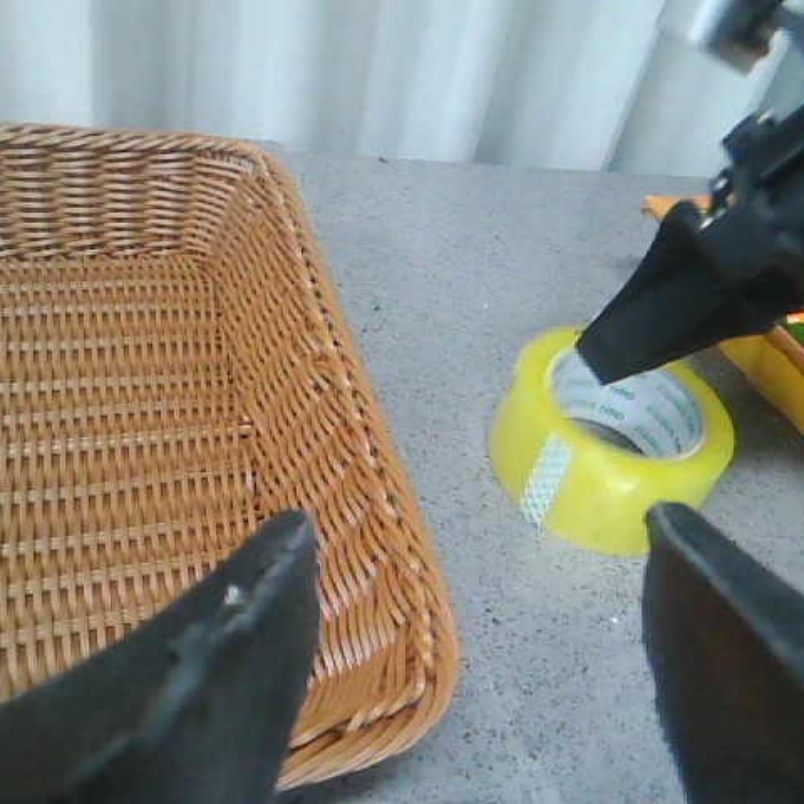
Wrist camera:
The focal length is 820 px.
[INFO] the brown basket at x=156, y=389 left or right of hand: left
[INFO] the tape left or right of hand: right
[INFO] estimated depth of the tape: 35.9 centimeters
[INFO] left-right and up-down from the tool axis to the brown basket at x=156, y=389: 13.9 centimeters to the left / 6.5 centimeters down
